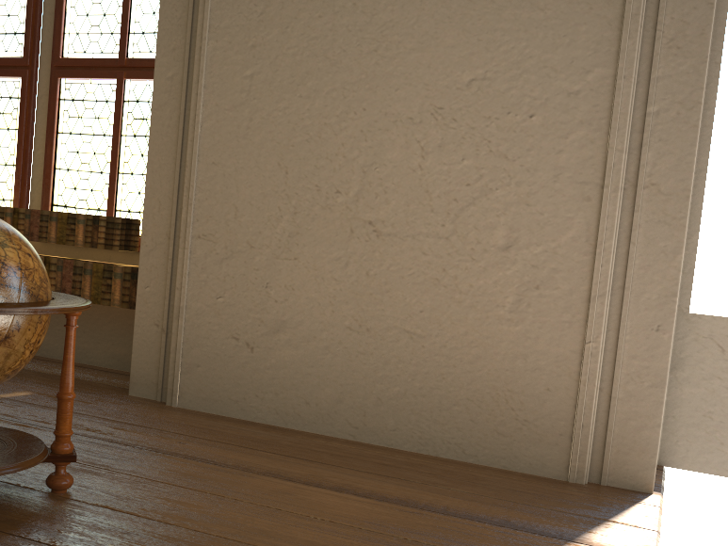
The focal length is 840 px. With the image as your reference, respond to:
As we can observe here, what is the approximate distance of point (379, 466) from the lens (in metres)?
5.29

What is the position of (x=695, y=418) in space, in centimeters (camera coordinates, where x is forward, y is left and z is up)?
(607, -239, -105)

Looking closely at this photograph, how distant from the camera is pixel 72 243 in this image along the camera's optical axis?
7249 millimetres

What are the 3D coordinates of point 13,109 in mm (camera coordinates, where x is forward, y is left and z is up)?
(8283, 3488, 1626)

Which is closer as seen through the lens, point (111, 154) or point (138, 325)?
point (138, 325)

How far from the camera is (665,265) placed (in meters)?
5.31

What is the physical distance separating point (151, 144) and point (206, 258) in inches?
42.4

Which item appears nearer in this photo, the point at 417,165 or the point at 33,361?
the point at 417,165

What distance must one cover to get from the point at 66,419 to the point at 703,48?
430 cm

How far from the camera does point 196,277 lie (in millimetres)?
6398

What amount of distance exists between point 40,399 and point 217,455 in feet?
6.15

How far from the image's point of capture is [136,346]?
670 centimetres

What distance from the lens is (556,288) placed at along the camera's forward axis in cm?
545

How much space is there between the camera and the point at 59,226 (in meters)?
7.29

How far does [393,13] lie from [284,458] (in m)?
3.11

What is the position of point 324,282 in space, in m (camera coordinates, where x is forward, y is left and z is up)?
(6.02, 0.29, -0.07)

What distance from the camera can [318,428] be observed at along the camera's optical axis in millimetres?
6030

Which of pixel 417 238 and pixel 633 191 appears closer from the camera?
pixel 633 191

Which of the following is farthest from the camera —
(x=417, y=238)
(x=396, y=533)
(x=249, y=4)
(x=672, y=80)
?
(x=249, y=4)

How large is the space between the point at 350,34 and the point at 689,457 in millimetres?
3895

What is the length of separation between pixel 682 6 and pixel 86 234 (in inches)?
195

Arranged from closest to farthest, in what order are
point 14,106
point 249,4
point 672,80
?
point 672,80 < point 249,4 < point 14,106

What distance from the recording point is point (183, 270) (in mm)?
6431
